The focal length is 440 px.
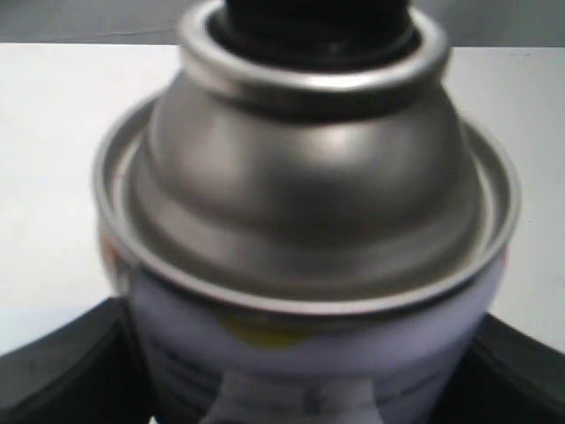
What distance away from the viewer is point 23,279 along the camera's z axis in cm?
31.7

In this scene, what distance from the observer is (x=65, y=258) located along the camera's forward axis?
1.073 feet

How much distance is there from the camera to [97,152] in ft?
1.268

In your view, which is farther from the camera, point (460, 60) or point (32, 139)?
point (460, 60)

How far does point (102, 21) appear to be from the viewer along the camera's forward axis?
0.785 meters

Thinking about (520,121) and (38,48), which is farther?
(38,48)

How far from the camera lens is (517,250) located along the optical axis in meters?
0.332

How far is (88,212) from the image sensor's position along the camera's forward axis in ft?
1.158

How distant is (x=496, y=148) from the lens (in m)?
0.393

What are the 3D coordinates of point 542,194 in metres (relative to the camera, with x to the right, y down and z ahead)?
(0.213, -0.014, 0.366)

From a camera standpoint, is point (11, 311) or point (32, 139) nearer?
point (11, 311)

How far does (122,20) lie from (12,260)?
602 mm

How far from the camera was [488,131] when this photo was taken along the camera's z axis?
1.335ft

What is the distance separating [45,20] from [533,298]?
0.856 m

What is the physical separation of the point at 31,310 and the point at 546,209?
39.0 cm

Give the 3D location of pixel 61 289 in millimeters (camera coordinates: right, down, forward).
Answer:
(-154, 54, 312)

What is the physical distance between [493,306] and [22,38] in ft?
2.893

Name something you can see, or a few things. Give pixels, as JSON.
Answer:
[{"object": "black nozzle", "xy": [318, 15]}]
